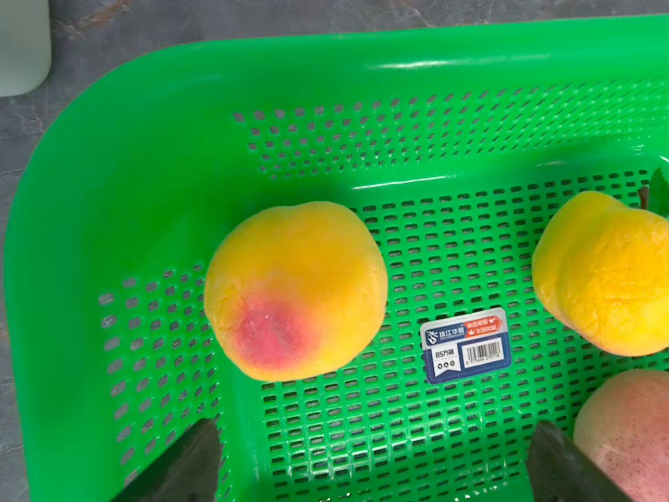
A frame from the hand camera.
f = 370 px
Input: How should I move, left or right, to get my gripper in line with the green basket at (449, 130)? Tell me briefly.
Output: For the green basket, it's right.
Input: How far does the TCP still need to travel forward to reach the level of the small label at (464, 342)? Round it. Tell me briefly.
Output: 11cm from the fingertips.
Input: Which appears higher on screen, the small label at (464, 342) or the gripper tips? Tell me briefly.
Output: In the picture, the small label at (464, 342) appears higher than the gripper tips.
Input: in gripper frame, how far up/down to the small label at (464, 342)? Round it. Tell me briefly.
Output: You'd move 7cm down.
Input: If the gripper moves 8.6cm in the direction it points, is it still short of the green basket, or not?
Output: yes
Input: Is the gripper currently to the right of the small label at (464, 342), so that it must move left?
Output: no
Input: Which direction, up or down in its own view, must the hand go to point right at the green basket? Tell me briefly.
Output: Shift up.
